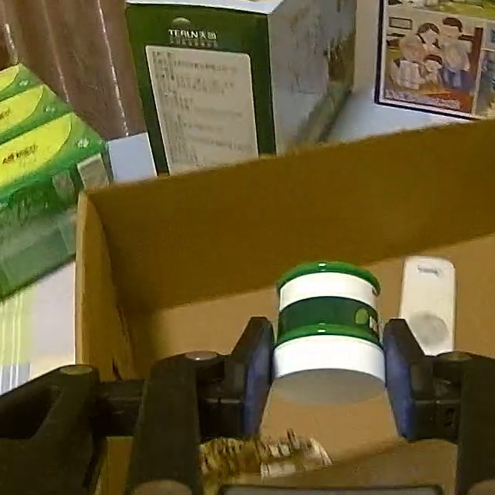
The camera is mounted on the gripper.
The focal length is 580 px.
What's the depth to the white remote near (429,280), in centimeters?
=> Around 44.3 centimeters.
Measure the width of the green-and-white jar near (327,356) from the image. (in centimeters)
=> I'd estimate 2.6 centimeters.
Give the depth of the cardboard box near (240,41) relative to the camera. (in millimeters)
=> It's 410 millimeters away.
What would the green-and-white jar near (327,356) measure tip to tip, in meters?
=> Around 0.038 meters long.
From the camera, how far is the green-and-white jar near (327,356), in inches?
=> 5.2 inches.
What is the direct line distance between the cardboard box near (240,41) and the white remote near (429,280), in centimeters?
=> Roughly 23.3 centimeters.
